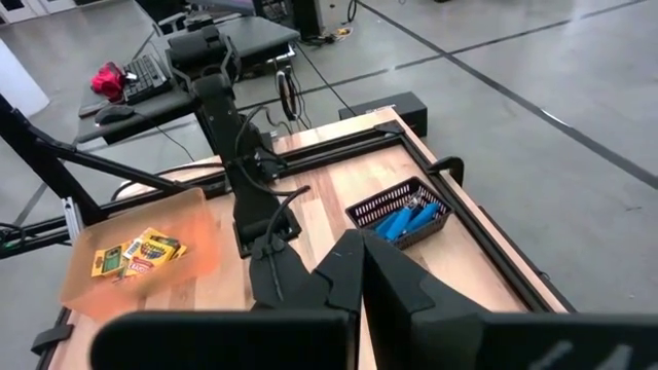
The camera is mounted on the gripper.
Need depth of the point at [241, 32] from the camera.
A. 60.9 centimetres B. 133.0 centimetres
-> B.
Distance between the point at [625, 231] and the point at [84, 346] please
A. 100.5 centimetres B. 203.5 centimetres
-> B.
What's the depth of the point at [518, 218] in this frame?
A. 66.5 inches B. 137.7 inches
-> A.
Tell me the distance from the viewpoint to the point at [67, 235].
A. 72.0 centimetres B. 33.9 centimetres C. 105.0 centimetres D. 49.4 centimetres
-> A.
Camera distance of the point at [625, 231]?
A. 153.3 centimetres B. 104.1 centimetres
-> A.
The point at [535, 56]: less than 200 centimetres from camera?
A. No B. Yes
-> A.
